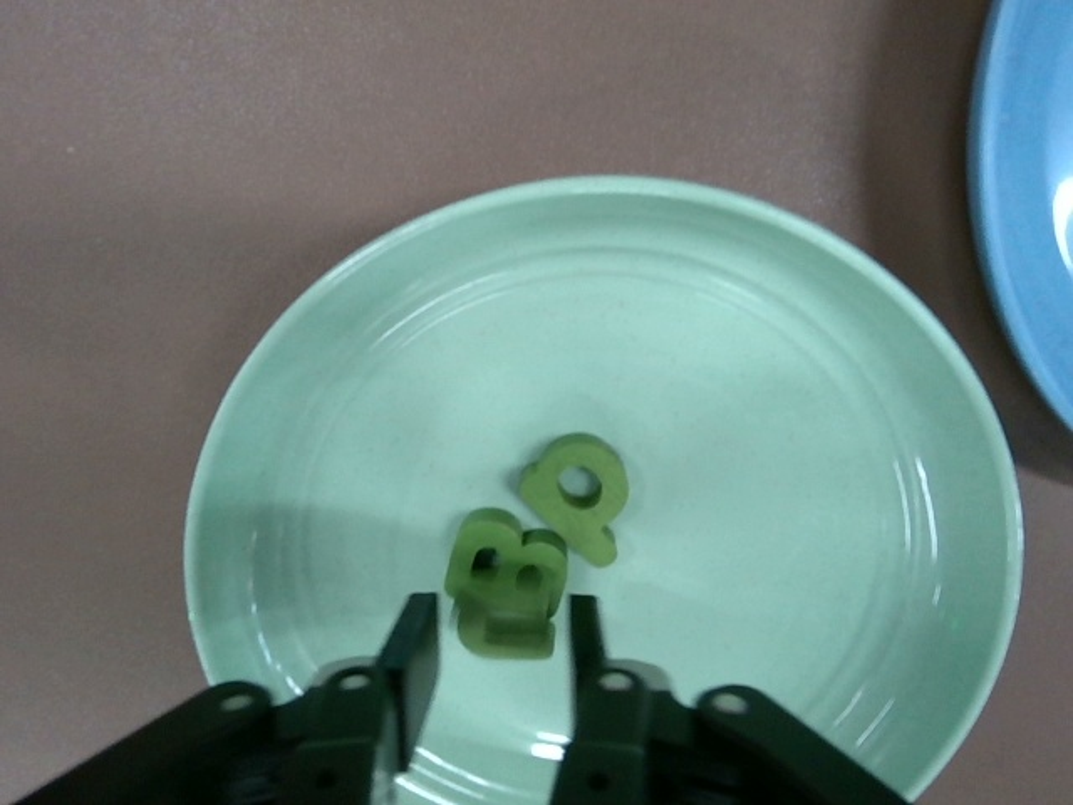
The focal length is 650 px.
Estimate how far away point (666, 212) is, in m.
0.135
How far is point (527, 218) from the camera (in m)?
0.137
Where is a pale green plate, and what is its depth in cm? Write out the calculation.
Pixel: (755, 337)
Edges: (190, 495), (1017, 484)
Span in the image = √((1017 − 190)² + (495 − 484)²) = 827 px
Actual span ≈ 18.7 cm
Depth = focal length × actual span / span in the image = 650 × 18.7 / 827 = 14.7 cm
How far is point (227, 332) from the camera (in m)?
0.166
